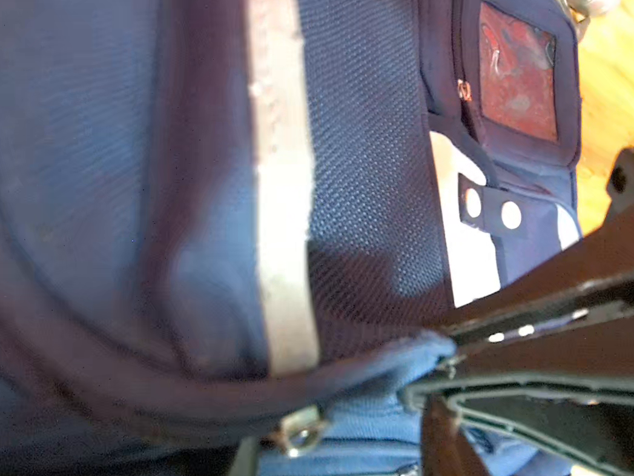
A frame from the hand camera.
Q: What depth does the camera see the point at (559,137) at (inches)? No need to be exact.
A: 11 inches
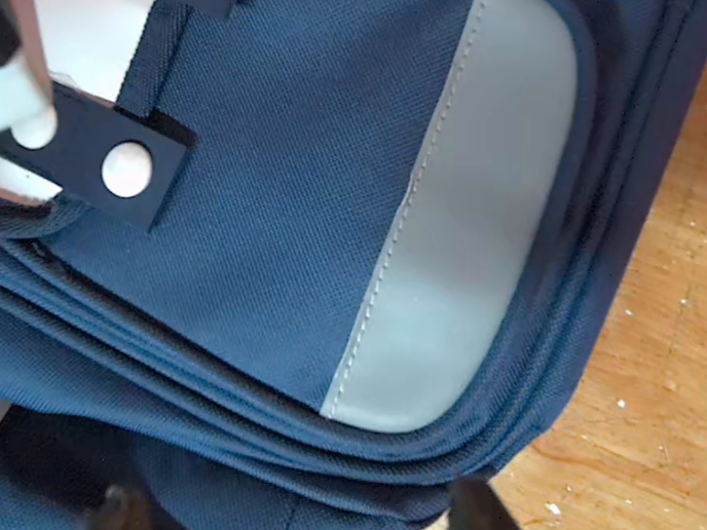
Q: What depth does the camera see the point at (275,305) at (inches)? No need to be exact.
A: 7 inches
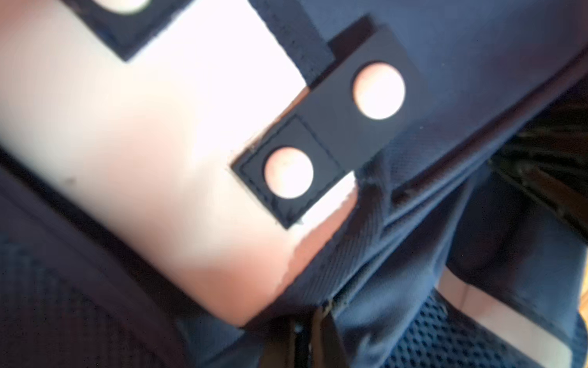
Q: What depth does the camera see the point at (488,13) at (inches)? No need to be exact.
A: 3 inches
